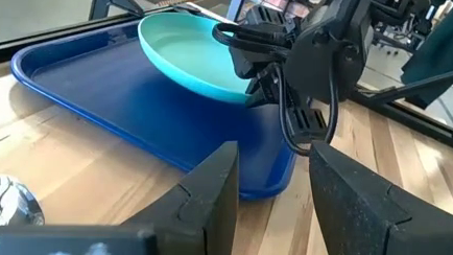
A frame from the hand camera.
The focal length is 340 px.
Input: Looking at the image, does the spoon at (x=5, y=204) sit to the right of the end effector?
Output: No.
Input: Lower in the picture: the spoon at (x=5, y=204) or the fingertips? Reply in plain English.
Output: In the picture, the spoon at (x=5, y=204) appears lower than the fingertips.
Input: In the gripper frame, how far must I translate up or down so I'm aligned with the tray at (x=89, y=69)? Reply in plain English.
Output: In gripper coordinates, the vertical correction needed to align with the tray at (x=89, y=69) is 64 mm down.
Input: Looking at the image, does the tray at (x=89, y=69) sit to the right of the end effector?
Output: No.
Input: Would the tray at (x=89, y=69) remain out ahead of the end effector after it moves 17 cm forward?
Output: Yes.
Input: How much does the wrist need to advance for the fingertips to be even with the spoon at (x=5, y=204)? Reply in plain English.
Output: The forward distance from the fingertips along the tool axis to the spoon at (x=5, y=204) is 103 mm.
